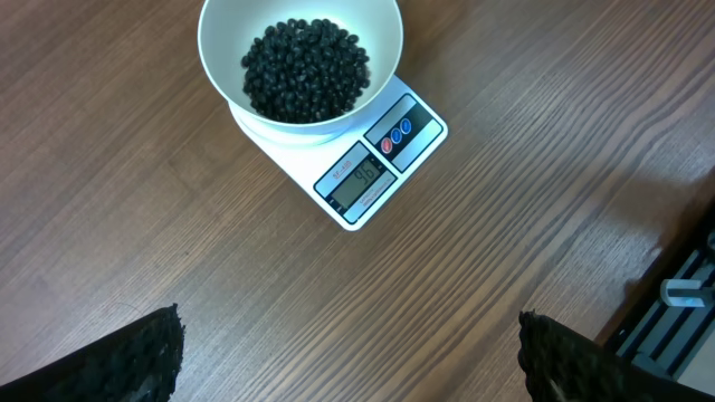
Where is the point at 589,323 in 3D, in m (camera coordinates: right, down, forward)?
(0.235, 0.124, 0.366)

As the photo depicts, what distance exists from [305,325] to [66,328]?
22.9 centimetres

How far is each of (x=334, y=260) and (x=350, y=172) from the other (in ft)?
0.295

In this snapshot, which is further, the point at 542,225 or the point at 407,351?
the point at 542,225

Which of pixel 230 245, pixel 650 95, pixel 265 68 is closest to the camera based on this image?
pixel 265 68

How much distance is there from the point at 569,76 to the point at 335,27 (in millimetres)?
271

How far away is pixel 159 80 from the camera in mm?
390

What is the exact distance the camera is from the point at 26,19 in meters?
0.396

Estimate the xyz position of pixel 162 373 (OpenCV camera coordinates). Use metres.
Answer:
(-0.047, 0.042, 0.087)

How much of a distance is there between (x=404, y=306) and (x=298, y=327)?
106 mm

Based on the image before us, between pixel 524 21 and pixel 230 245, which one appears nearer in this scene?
pixel 230 245

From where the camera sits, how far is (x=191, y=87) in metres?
0.390

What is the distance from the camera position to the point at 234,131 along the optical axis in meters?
0.384

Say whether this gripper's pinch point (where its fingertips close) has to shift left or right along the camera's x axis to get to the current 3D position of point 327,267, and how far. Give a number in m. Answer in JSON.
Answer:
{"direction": "left", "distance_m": 0.030}

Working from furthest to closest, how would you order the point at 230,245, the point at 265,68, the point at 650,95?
the point at 650,95, the point at 230,245, the point at 265,68

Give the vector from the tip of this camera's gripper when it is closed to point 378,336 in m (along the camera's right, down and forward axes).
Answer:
(0.020, 0.099, 0.260)

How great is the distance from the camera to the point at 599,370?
68 mm

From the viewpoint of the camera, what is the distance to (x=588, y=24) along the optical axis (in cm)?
42.3

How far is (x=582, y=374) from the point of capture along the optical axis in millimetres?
73

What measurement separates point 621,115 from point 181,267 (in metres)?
0.502

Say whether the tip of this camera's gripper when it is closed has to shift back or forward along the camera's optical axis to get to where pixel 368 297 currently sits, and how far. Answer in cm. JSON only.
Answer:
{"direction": "forward", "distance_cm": 26.5}

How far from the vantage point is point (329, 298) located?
35.9 cm

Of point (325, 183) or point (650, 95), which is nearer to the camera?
point (325, 183)

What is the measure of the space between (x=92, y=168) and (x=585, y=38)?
1.858 feet

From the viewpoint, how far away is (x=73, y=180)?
0.369 m

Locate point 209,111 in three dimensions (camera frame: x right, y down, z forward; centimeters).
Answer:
(-16.0, -9.7, 38.7)

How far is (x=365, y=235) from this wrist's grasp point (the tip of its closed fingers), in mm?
276
